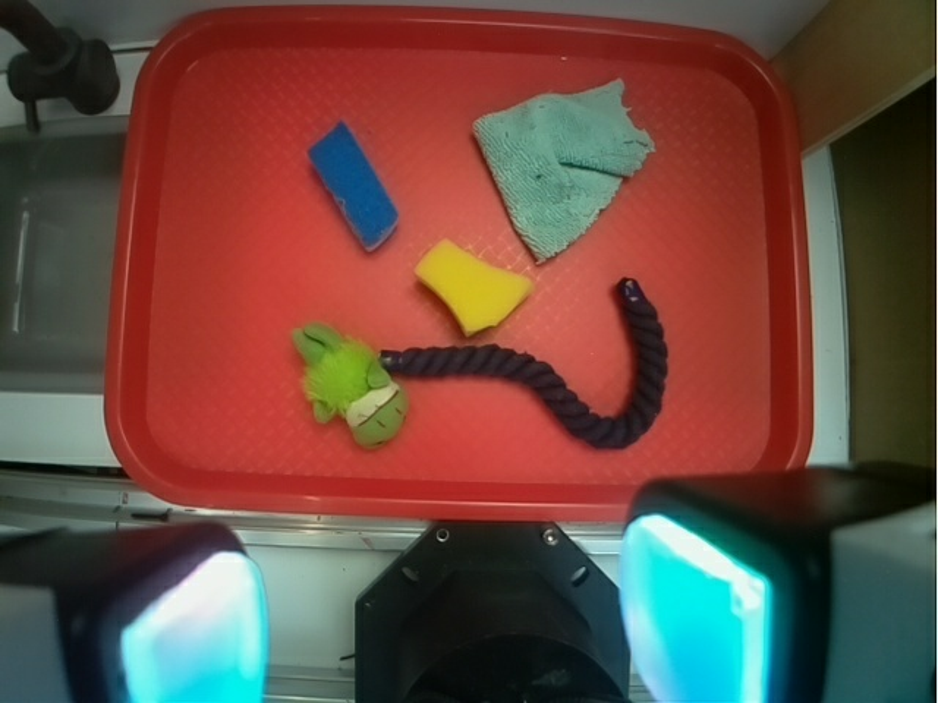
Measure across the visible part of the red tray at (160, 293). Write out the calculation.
Physical span ≈ 39.3 cm
Edge pixels: (116, 253), (807, 277)
Apparent span = √((807 - 116)² + (277 - 253)²) = 691 px
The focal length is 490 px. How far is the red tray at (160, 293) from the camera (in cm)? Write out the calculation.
Distance from the camera = focal length × physical span / apparent span = 490 × 39.3 / 691 = 27.9 cm
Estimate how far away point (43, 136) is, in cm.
28.3
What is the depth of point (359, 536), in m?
0.261
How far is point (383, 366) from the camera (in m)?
0.260
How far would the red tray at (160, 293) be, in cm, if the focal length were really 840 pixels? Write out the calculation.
Distance from the camera = focal length × physical span / apparent span = 840 × 39.3 / 691 = 47.8 cm
